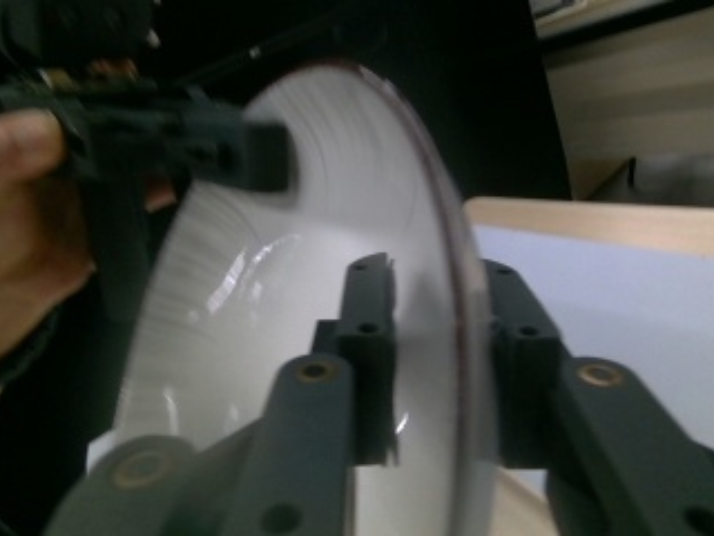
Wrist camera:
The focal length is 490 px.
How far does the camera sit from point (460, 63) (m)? 1.181 m.
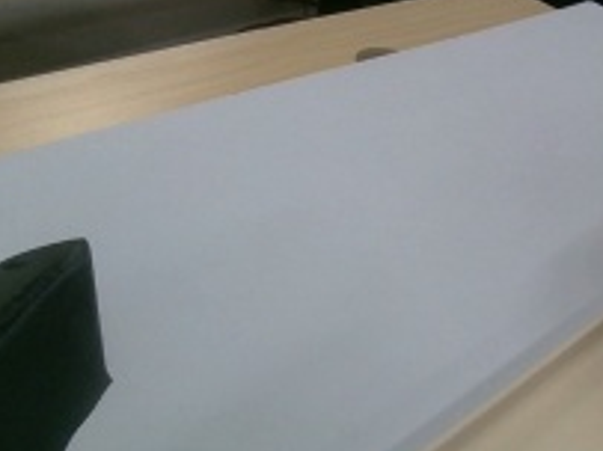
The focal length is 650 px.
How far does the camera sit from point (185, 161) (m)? 0.341 m.
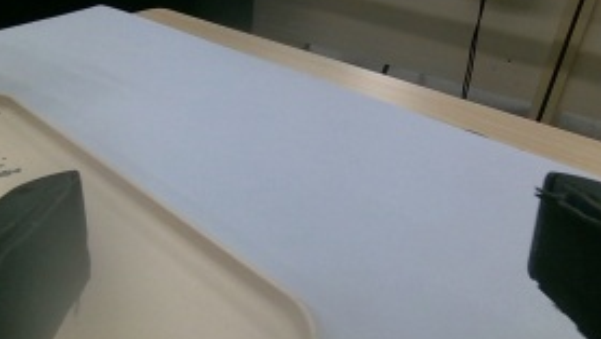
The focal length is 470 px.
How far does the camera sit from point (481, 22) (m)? 1.449 m.
